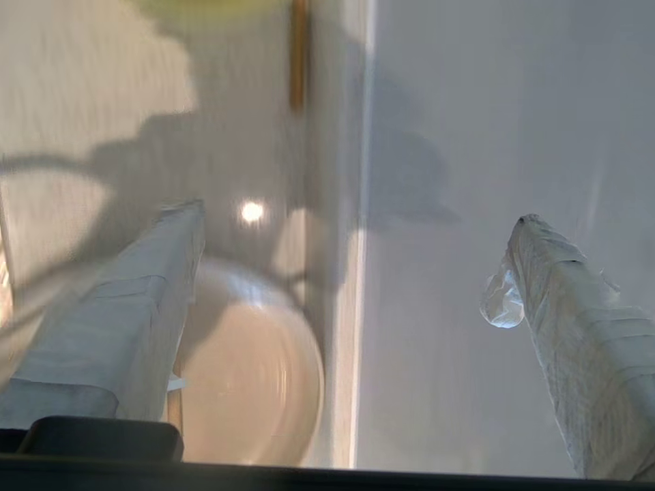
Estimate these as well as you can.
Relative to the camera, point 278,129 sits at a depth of 26.8 centimeters.
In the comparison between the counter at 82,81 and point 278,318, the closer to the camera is the counter at 82,81.
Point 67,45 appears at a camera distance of 20.6 centimeters.
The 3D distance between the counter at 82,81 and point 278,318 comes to 16.7 centimeters.
